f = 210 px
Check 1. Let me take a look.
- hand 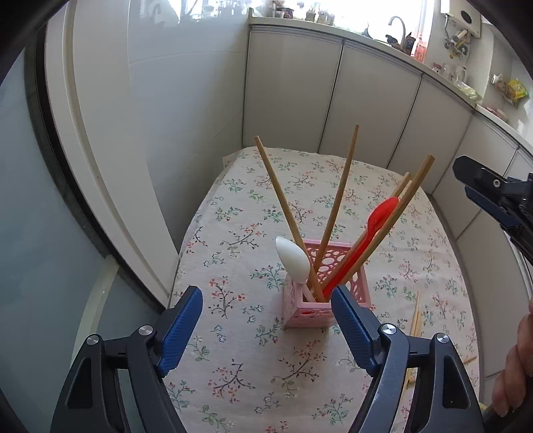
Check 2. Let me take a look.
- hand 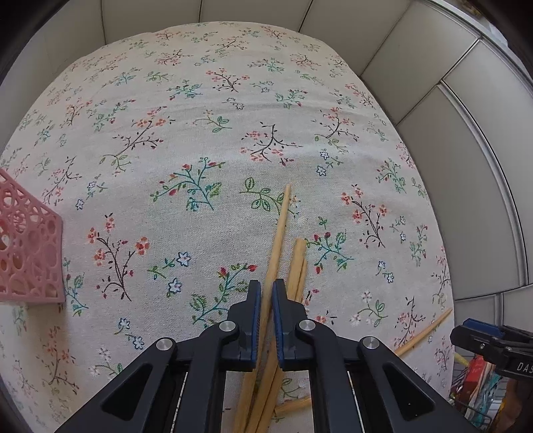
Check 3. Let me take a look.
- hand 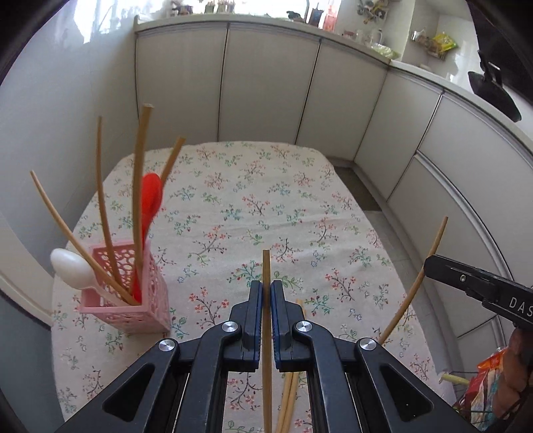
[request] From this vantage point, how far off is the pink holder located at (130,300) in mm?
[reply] 181 millimetres.
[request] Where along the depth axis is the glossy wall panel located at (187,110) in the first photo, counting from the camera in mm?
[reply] 409 millimetres.
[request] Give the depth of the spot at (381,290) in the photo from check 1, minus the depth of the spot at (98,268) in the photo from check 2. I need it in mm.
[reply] 196 millimetres.
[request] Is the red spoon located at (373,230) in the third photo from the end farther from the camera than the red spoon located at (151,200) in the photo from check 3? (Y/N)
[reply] Y.
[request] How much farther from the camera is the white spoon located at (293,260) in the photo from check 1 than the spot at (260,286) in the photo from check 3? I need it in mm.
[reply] 53 millimetres.
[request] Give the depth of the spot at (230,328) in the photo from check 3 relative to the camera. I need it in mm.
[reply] 79 millimetres.
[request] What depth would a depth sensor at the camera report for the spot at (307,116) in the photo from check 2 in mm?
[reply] 193 millimetres.
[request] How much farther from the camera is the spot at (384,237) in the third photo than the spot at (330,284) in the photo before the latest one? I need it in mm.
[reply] 733 millimetres.
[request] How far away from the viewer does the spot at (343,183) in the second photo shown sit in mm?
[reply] 171 millimetres.
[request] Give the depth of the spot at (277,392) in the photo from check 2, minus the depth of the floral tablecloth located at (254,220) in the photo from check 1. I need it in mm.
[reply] -261 millimetres.
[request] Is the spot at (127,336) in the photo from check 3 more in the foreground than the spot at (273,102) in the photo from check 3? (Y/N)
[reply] Y.
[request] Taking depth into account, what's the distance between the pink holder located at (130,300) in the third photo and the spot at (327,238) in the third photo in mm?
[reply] 325 millimetres.
